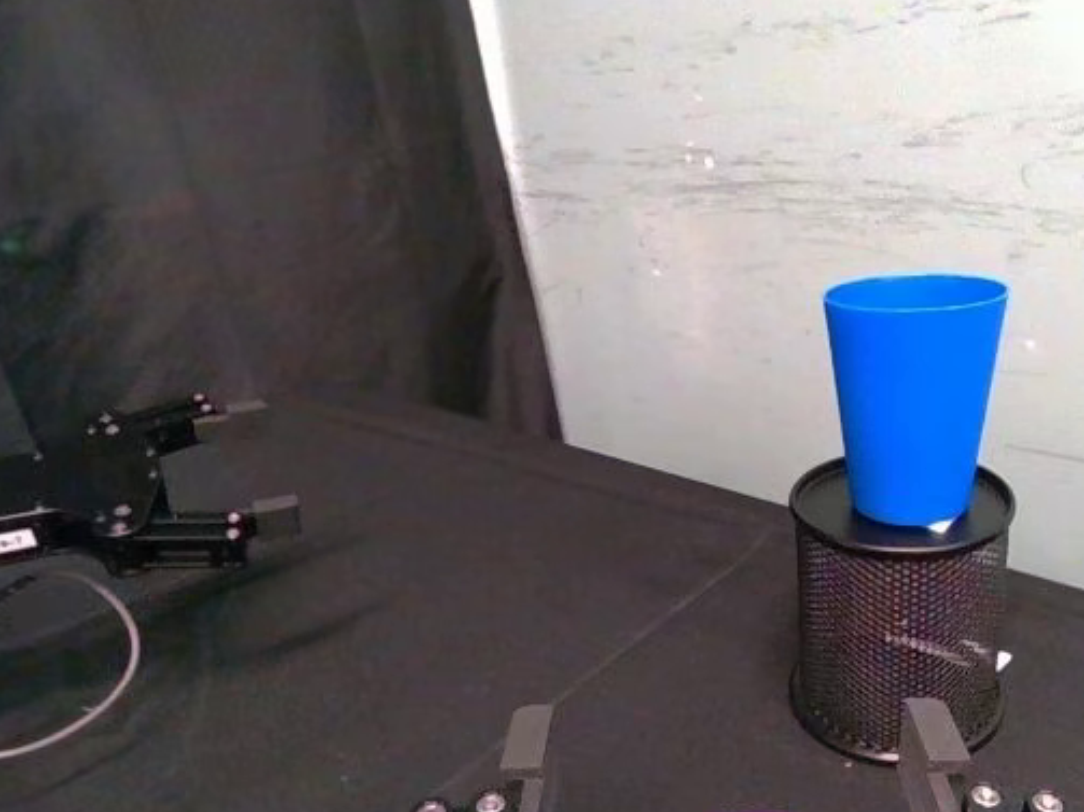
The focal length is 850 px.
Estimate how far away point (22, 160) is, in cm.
71.0
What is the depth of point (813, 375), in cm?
83.2
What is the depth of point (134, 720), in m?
0.40
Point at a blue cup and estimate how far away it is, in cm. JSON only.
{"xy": [914, 339], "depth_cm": 27.4}
